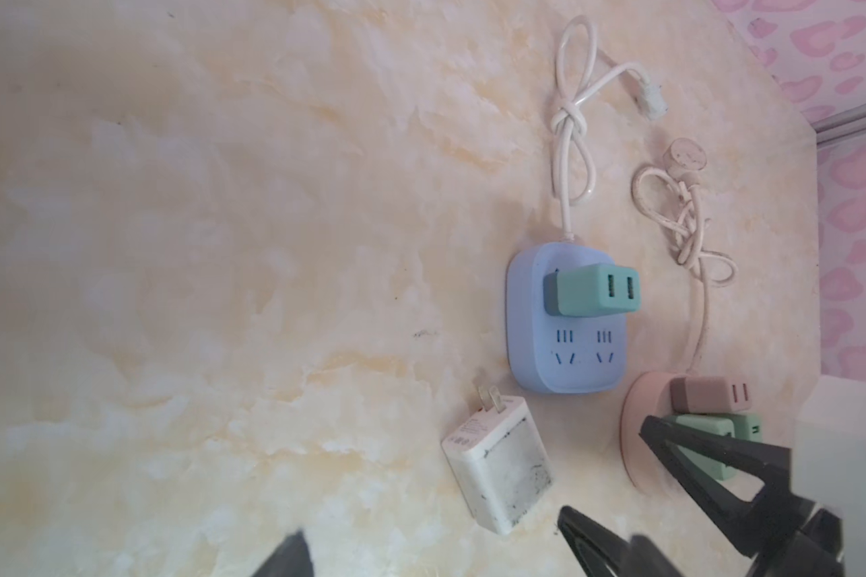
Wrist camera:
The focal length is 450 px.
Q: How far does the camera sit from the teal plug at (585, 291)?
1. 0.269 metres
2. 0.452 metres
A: 1
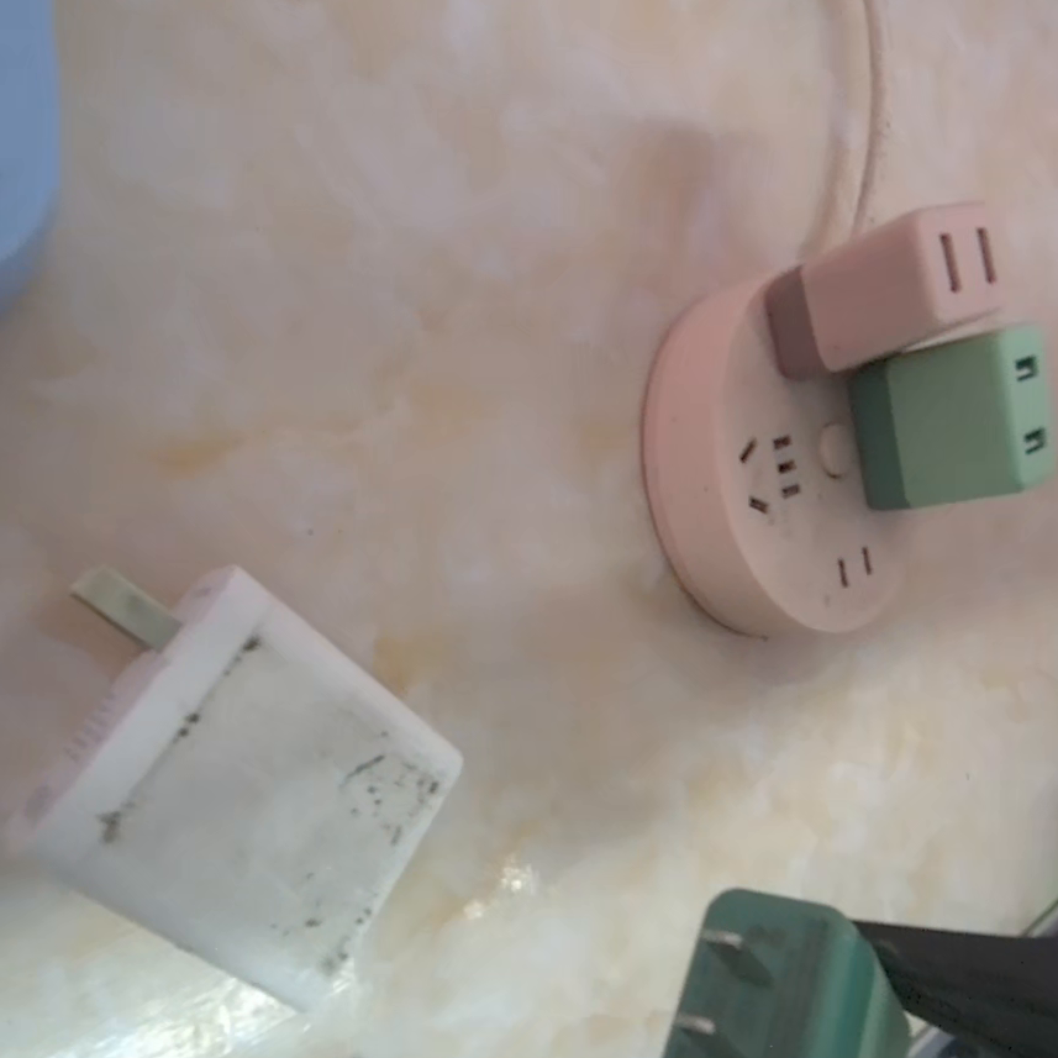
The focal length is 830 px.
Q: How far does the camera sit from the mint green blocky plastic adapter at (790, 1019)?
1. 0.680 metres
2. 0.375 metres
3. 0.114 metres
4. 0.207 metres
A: 3
